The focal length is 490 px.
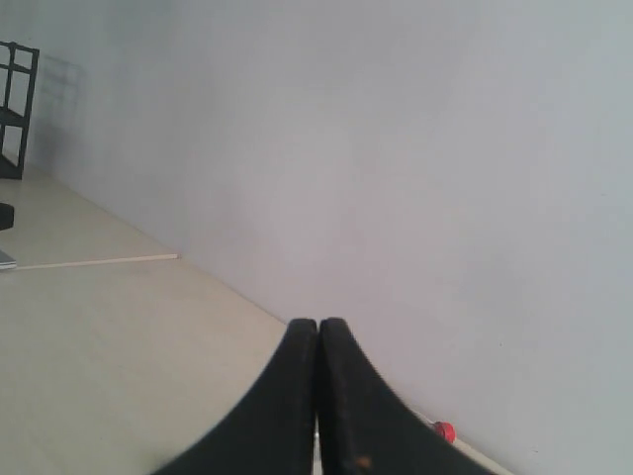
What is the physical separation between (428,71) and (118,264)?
2.420ft

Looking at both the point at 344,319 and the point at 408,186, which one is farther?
the point at 344,319

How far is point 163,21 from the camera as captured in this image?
3.843 feet

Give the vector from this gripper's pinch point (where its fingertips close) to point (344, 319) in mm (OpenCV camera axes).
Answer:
(54, 153, 780)

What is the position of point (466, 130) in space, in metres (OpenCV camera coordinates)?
(0.229, -0.133, 0.740)

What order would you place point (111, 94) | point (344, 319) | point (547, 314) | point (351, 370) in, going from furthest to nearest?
point (111, 94) > point (344, 319) > point (547, 314) > point (351, 370)

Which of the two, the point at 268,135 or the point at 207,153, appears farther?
the point at 207,153

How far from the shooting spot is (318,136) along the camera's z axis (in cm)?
91.2

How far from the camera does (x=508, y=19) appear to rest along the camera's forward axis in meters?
0.692

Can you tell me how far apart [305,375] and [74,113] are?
5.217ft

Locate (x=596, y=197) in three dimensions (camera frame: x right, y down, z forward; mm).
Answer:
(367, -27, 641)

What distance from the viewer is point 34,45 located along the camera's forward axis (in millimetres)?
1602

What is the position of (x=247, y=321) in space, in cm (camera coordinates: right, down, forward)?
(-13.1, 20.2, 95.7)

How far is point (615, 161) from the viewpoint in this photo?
62.5 cm

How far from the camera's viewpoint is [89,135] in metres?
1.421

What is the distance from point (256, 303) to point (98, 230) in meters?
0.474

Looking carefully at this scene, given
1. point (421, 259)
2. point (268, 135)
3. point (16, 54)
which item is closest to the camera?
point (421, 259)

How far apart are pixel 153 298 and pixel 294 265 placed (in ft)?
0.907

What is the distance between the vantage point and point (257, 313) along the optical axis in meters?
1.004

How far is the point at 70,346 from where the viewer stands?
0.725 meters

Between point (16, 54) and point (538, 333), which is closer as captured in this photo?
point (538, 333)

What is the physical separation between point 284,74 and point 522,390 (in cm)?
68.4

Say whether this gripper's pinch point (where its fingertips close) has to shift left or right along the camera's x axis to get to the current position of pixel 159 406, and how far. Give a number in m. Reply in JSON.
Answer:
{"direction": "left", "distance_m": 0.207}

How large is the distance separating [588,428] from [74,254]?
3.197 feet

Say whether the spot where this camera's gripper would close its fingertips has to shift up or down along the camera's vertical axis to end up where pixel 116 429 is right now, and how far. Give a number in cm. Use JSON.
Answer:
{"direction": "down", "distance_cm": 22.0}

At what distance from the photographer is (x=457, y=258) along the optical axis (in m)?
0.761

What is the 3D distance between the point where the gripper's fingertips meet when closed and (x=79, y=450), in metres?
0.547
